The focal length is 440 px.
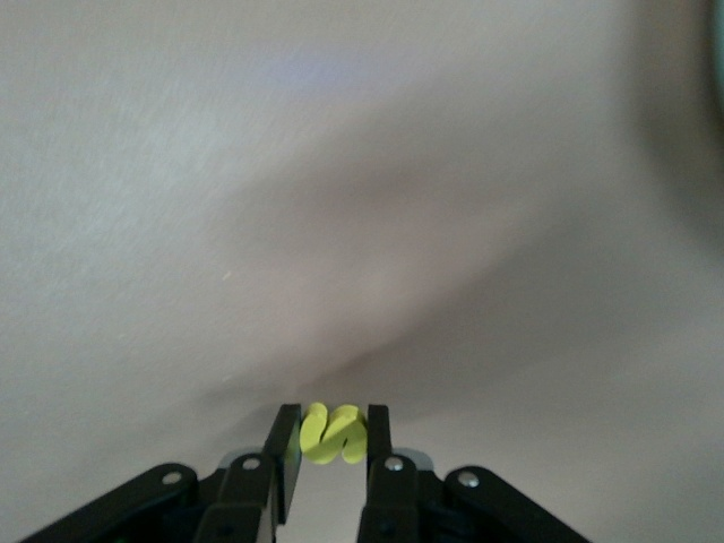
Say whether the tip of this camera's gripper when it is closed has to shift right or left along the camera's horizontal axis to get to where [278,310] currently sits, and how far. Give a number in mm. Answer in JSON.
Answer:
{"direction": "left", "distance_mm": 21}

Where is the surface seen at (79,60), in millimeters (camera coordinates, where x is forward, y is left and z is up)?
(142, 93, 70)

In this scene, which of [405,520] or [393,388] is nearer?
[405,520]

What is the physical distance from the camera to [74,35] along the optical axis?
5.52 inches

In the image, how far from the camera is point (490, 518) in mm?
95

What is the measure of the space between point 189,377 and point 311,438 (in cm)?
5.5

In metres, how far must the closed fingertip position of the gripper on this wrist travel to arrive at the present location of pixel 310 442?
0.016

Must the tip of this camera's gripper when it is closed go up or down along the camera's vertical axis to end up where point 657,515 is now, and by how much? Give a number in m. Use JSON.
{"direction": "down", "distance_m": 0.051}

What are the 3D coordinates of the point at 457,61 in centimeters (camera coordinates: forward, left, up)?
(14.9, -3.2, 7.3)

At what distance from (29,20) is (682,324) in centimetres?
26.0

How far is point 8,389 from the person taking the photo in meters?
0.164

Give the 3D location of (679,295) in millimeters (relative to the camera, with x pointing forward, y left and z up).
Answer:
(174, -126, -9)

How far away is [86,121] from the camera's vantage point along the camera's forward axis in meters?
0.146

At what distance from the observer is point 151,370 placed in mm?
166

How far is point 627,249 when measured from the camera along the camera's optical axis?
0.551 feet

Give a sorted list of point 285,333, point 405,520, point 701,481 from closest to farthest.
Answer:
point 405,520 → point 285,333 → point 701,481

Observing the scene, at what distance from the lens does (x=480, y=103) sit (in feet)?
0.502

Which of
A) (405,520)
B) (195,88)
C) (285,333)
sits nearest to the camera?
(405,520)

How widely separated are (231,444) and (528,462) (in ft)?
0.411

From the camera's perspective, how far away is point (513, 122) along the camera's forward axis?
0.509 ft

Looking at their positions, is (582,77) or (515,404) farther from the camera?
(515,404)

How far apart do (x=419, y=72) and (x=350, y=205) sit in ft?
0.167

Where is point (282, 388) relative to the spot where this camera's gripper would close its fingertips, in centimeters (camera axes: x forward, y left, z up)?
(0.8, 2.2, 1.5)

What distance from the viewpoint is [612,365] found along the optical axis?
17.9cm

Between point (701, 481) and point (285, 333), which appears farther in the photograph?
point (701, 481)

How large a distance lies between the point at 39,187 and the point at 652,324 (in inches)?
9.29

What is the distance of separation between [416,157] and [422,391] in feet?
0.299
